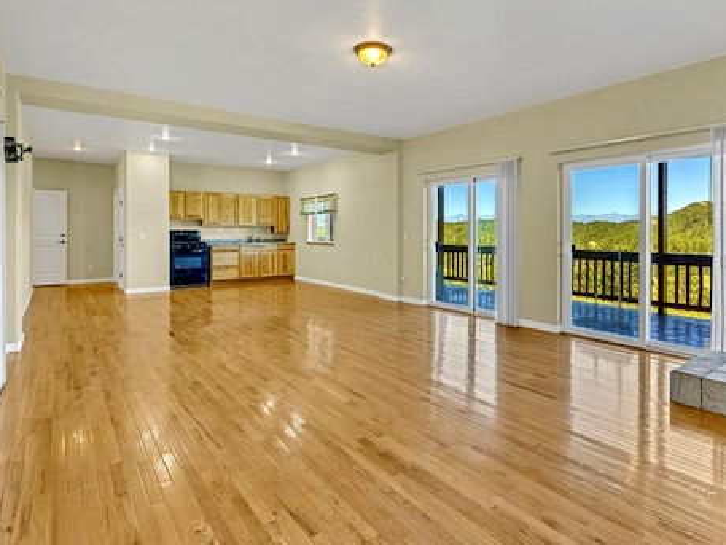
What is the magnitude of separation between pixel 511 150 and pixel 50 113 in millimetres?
6010

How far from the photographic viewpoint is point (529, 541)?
1.81 metres

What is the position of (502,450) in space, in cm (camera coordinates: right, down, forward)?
(79, 99, 254)

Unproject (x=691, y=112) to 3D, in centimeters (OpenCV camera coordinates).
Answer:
(308, -150, 391)

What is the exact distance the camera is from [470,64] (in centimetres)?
407

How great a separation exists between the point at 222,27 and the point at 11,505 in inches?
127

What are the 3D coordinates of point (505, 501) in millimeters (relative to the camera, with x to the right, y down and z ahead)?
(657, 1035, 2081)

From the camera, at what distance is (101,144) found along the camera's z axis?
823cm

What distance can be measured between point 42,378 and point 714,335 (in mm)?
5738

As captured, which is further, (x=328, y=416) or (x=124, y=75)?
(x=124, y=75)

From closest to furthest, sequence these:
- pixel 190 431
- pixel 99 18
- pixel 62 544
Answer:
pixel 62 544
pixel 190 431
pixel 99 18

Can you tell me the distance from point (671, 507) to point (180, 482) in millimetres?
2274

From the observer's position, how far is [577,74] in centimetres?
422

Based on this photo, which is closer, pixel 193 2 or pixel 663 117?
pixel 193 2

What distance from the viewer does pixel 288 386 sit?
367cm

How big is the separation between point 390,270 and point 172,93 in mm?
4330

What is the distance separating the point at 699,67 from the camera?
3824mm

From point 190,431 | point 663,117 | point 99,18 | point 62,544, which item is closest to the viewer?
point 62,544

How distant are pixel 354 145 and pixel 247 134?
5.51 feet

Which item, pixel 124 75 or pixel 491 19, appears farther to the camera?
pixel 124 75

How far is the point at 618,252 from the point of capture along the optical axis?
188 inches

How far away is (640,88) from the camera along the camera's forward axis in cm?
427

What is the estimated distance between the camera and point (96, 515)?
6.98 feet
